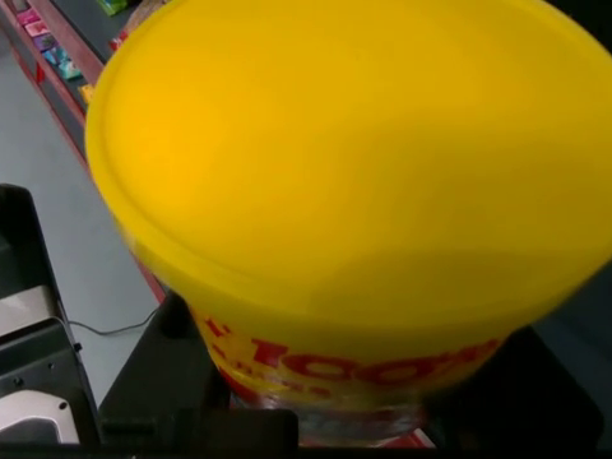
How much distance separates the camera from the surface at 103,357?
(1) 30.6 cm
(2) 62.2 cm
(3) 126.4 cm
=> (3) 126.4 cm
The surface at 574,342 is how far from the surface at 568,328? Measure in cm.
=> 1.1 cm
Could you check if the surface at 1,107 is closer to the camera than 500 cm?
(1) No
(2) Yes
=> (2) Yes
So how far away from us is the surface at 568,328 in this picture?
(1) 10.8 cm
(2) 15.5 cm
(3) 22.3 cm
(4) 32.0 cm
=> (4) 32.0 cm
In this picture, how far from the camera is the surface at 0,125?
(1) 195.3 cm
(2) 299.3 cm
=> (1) 195.3 cm
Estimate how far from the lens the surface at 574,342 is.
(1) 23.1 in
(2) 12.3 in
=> (2) 12.3 in
